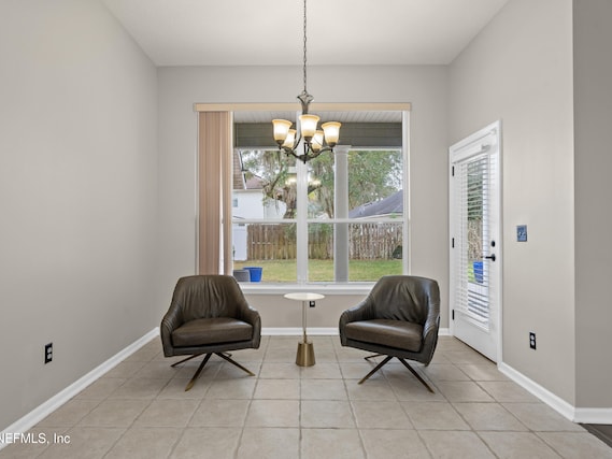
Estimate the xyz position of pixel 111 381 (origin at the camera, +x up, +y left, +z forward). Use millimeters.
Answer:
(-1255, 1612, 3173)

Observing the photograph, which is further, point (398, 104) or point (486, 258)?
point (398, 104)

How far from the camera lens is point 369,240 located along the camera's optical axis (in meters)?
4.80

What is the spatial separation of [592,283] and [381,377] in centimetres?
168

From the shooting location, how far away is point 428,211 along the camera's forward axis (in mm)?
4650

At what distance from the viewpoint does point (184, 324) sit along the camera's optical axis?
3395 millimetres

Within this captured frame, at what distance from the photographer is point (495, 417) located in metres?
2.62

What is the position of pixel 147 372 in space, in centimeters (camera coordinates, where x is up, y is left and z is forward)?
(-126, 139, 338)

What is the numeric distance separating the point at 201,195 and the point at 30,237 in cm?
228

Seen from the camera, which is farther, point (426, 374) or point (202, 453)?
point (426, 374)

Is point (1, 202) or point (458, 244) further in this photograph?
point (458, 244)

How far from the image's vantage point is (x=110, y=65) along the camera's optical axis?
349 cm

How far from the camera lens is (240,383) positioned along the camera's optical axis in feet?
10.3

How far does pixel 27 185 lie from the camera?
242 centimetres

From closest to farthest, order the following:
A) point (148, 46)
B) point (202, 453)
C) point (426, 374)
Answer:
point (202, 453)
point (426, 374)
point (148, 46)

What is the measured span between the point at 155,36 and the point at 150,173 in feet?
4.70

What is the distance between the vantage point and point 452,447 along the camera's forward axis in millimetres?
2249

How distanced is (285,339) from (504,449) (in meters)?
2.61

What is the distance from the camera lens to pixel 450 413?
2.67 m

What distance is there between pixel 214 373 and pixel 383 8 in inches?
140

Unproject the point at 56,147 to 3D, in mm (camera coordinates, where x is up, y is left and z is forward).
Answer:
(582, 1776, 2718)

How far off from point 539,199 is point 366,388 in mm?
1950

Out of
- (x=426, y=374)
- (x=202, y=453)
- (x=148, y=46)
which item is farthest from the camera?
(x=148, y=46)
